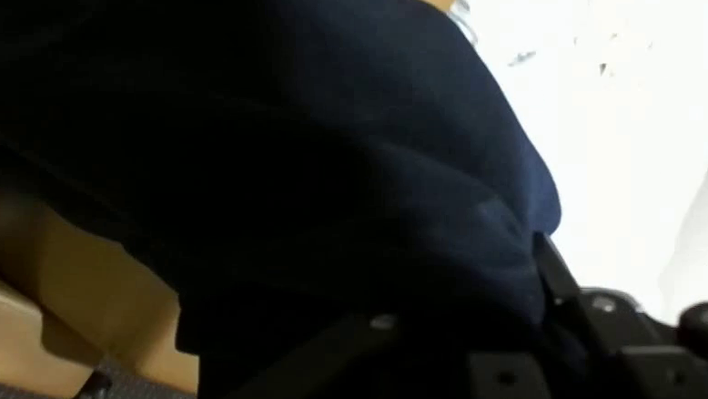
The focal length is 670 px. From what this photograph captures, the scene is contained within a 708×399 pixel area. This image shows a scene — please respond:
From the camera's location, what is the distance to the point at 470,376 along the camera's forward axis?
9.7 centimetres

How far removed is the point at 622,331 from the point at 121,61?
116 mm

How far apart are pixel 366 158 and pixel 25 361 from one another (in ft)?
2.680

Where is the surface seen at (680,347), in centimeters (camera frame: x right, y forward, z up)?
(5.8, 11.4, -2.6)

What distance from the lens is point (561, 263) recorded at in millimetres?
149

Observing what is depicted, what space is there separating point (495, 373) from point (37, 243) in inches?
35.21

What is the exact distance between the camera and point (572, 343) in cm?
12.6

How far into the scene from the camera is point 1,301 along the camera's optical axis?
0.786 m

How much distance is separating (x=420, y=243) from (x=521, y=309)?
0.075 ft

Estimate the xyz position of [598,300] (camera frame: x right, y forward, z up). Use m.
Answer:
(0.048, 0.128, -0.020)

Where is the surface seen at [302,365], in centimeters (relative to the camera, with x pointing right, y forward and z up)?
(-0.8, 10.9, -2.7)

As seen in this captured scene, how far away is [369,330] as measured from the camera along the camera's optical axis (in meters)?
0.118

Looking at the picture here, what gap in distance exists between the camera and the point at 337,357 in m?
0.110

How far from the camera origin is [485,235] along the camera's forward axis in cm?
13.2

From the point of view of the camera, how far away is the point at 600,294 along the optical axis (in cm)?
13.1

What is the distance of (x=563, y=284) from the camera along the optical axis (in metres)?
0.139

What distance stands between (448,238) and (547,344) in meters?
0.028
